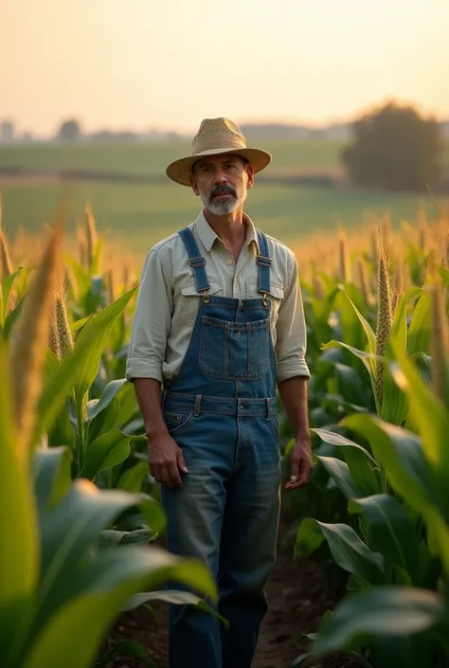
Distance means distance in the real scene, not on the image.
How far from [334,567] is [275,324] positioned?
6.53 ft

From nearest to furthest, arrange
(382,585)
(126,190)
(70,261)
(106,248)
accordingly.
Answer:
(382,585) < (70,261) < (106,248) < (126,190)

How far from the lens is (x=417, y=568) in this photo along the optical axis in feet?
10.1

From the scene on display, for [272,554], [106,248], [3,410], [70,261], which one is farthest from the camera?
[106,248]

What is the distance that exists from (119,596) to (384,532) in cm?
117

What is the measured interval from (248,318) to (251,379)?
0.25 metres

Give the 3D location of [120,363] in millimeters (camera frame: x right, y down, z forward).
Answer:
(-644, 182, 5941)

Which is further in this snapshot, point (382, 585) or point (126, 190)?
point (126, 190)

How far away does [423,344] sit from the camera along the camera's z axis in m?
4.51

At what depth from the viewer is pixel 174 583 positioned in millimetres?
3838

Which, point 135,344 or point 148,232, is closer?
point 135,344

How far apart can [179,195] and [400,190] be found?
1176cm

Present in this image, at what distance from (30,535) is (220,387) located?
1.80 m

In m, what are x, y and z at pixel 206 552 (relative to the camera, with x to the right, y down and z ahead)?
(-0.07, 0.87, 3.80)

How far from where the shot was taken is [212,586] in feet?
7.14

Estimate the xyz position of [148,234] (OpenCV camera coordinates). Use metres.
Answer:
(-2.69, -3.50, 33.69)

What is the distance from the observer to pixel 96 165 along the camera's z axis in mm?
51062

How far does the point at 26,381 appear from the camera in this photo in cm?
215

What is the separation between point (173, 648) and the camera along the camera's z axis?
3.88 metres

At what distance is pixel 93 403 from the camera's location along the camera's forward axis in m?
4.36

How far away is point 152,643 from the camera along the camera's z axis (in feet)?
16.9

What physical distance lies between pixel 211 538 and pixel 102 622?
1.71 meters

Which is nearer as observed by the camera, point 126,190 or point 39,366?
point 39,366
